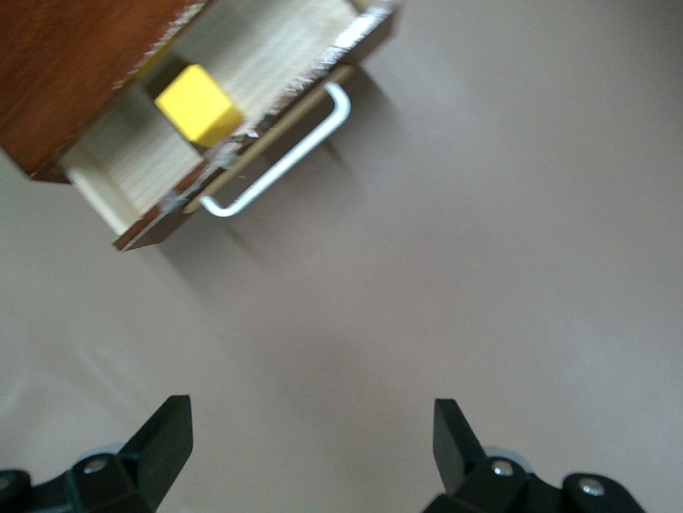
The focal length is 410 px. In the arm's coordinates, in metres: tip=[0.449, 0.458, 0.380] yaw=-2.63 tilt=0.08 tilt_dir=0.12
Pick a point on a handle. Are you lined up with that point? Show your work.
Handle: pixel (339, 112)
Going straight down, the gripper lands at: (356, 278)
Gap right in the picture ≈ -0.009 m
Gap up in the picture ≈ 0.175 m
Picture right, in the arm's axes = (cos(yaw), sin(yaw)) = (cos(-2.63), sin(-2.63)) = (-0.872, -0.490)
Picture up, in the arm's axes = (-sin(yaw), cos(yaw)) = (0.490, -0.872)
Move = gap right * picture right + gap up * picture up = -0.009 * (-0.872, -0.490) + 0.175 * (0.490, -0.872) = (0.094, -0.148) m
New position = tip + move = (0.449, 0.458) + (0.094, -0.148) = (0.543, 0.310) m
Length of the move = sqrt(0.094^2 + (-0.148)^2) = 0.175 m
Lined up (within 0.02 m)? 0.175 >= 0.02, so no
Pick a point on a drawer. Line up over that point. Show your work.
Drawer: pixel (273, 53)
Going straight down, the gripper lands at: (356, 278)
Gap right in the picture ≈ -0.074 m
Gap up in the picture ≈ 0.239 m
Picture right, in the arm's axes = (cos(yaw), sin(yaw)) = (cos(-2.63), sin(-2.63)) = (-0.872, -0.490)
Picture up, in the arm's axes = (-sin(yaw), cos(yaw)) = (0.490, -0.872)
Move = gap right * picture right + gap up * picture up = -0.074 * (-0.872, -0.490) + 0.239 * (0.490, -0.872) = (0.182, -0.172) m
New position = tip + move = (0.449, 0.458) + (0.182, -0.172) = (0.631, 0.286) m
Length of the move = sqrt(0.182^2 + (-0.172)^2) = 0.250 m
Lined up already (within 0.02 m)? 0.250 >= 0.02, so no
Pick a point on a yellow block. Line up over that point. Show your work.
Yellow block: pixel (195, 104)
Going straight down, the gripper lands at: (356, 278)
Gap right in the picture ≈ -0.135 m
Gap up in the picture ≈ 0.180 m
Picture right, in the arm's axes = (cos(yaw), sin(yaw)) = (cos(-2.63), sin(-2.63)) = (-0.872, -0.490)
Picture up, in the arm's axes = (-sin(yaw), cos(yaw)) = (0.490, -0.872)
Move = gap right * picture right + gap up * picture up = -0.135 * (-0.872, -0.490) + 0.180 * (0.490, -0.872) = (0.206, -0.091) m
New position = tip + move = (0.449, 0.458) + (0.206, -0.091) = (0.655, 0.367) m
Length of the move = sqrt(0.206^2 + (-0.091)^2) = 0.225 m
Lined up already (within 0.02 m)? 0.225 >= 0.02, so no
